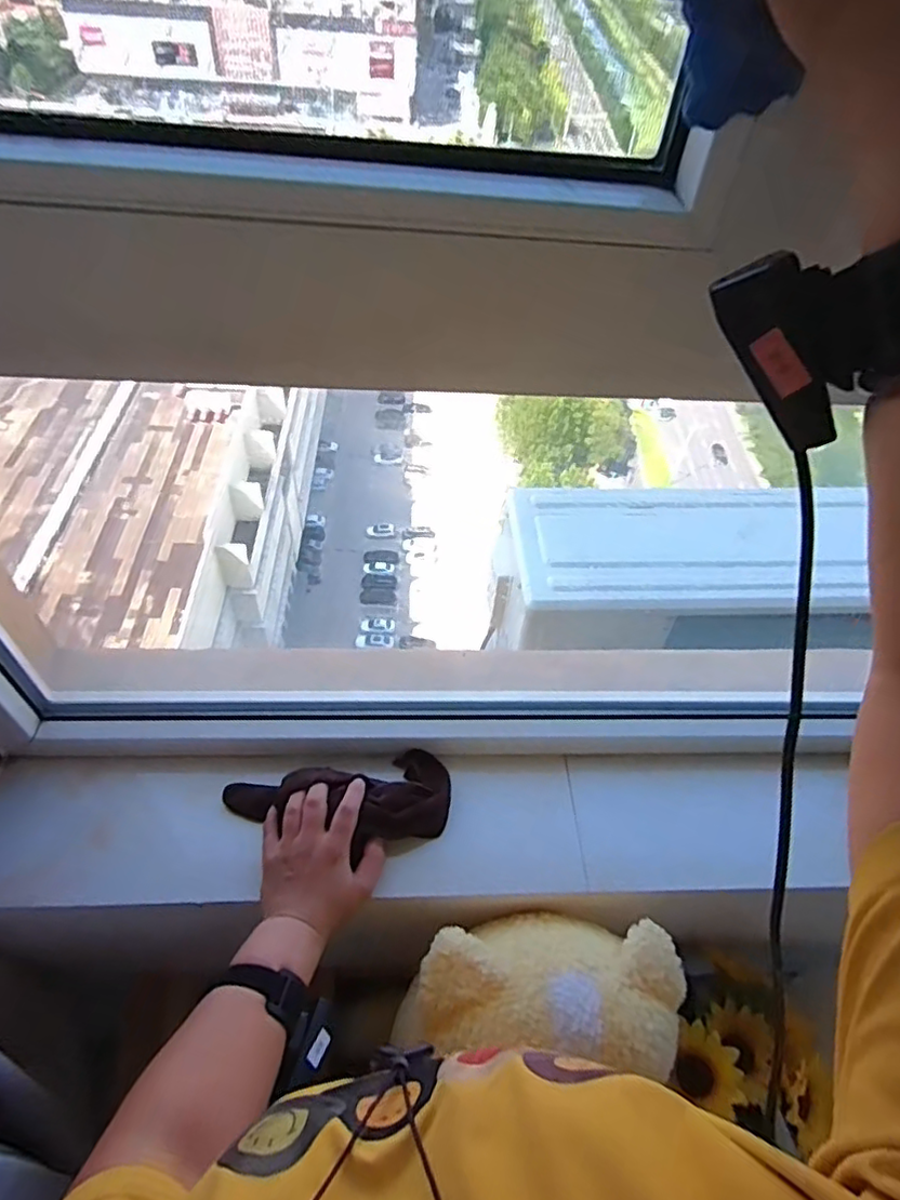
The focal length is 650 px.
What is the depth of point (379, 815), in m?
0.613
